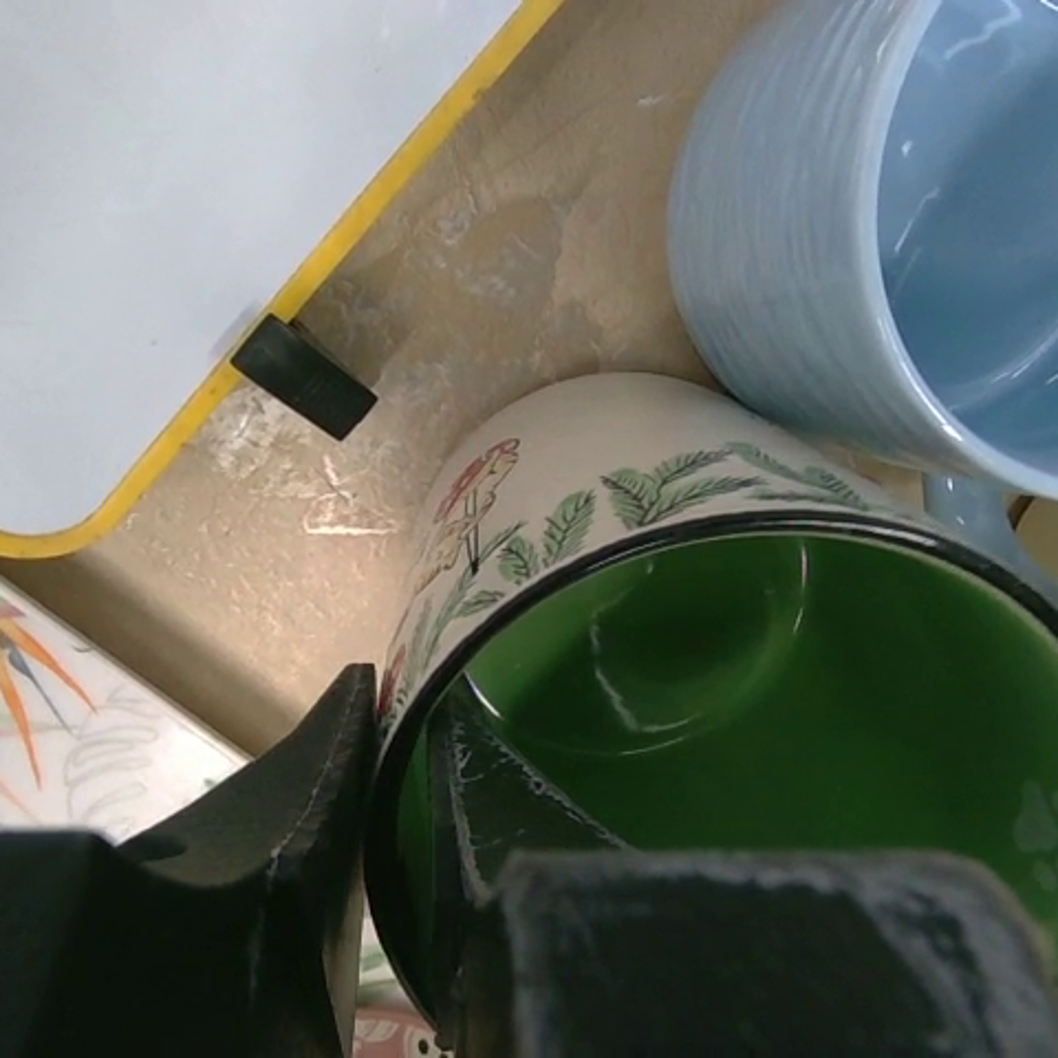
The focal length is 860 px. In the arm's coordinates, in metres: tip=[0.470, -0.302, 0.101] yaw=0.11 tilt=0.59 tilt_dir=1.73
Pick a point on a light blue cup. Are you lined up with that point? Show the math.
Light blue cup: at (909, 192)
Where the gripper would land: (404, 680)
Gap right in the image ≈ 0.108 m
Gap up in the image ≈ 0.090 m
Image right, in the arm's axes = (cos(yaw), sin(yaw)) = (cos(0.11), sin(0.11)) = (0.994, 0.110)
Image up, in the arm's axes = (-sin(yaw), cos(yaw)) = (-0.110, 0.994)
Move = gap right × image right + gap up × image up = 0.108 × (0.994, 0.110) + 0.090 × (-0.110, 0.994) = (0.097, 0.101) m
Goal = tip + move = (0.470, -0.302) + (0.097, 0.101) = (0.567, -0.201) m
Distance to move = √(0.097² + 0.101²) = 0.140 m
Lined up (within 0.02 m)? 0.140 ≥ 0.02, so no
